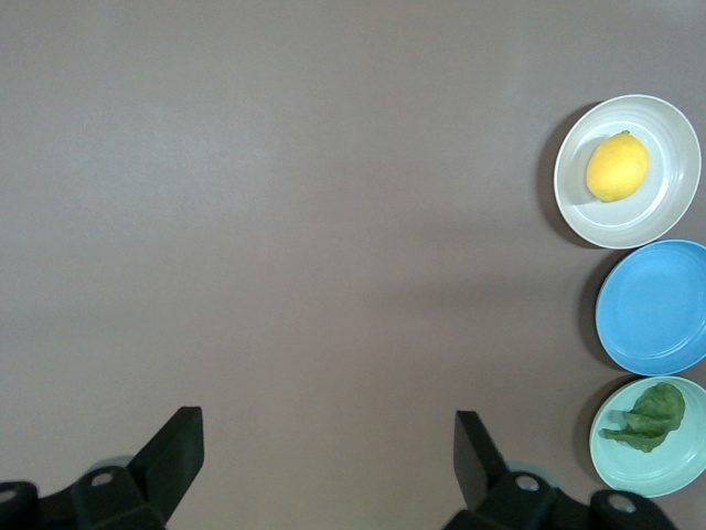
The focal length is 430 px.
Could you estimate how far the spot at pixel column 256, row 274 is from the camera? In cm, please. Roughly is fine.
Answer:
The camera is 58 centimetres from the spot at pixel column 256, row 274.
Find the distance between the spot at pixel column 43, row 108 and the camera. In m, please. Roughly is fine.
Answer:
It's 0.53 metres away.
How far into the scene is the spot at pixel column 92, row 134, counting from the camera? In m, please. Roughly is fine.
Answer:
Depth: 0.53 metres.
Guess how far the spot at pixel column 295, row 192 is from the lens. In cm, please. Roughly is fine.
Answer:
Depth: 56 centimetres.
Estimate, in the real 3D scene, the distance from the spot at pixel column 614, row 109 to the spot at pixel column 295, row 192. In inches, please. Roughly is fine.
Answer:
It comes to 17 inches.
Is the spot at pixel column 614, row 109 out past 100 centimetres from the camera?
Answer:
No
